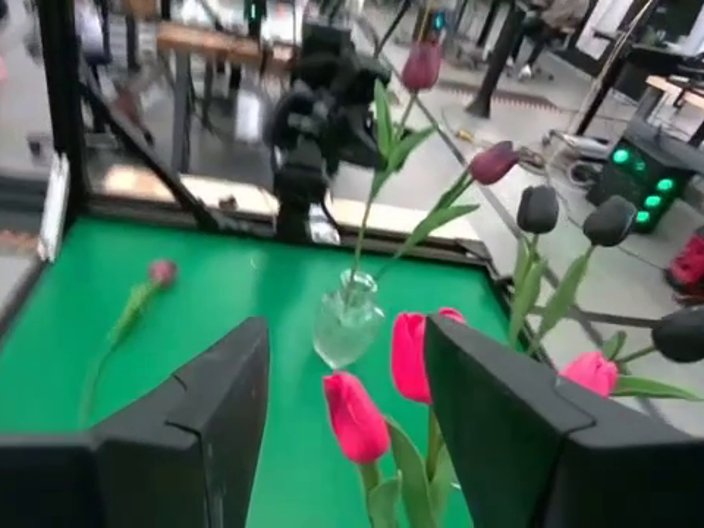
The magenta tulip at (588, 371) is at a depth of 0.250 m.
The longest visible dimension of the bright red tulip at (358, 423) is 0.043 m.
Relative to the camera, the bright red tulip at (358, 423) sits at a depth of 0.221 m.
